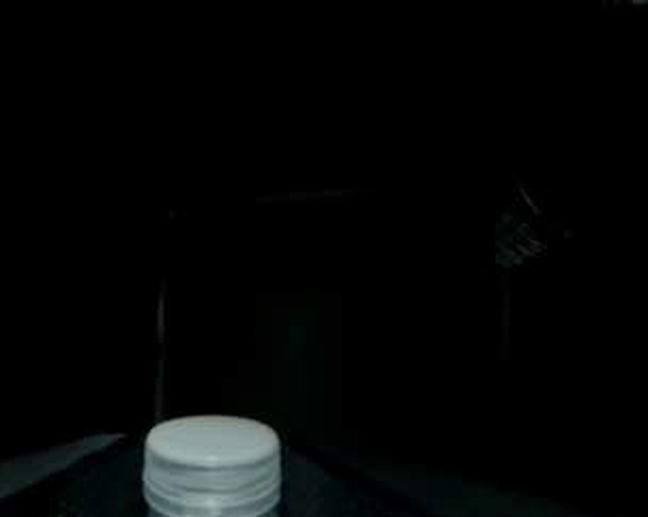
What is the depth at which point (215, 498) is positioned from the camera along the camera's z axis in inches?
2.69

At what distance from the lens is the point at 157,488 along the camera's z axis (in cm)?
6.7

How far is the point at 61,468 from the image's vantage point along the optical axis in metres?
0.047

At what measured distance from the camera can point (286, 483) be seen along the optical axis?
0.085 metres

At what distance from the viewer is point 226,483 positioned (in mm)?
70

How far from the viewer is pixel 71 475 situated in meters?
0.047

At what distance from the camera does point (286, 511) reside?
0.082 metres
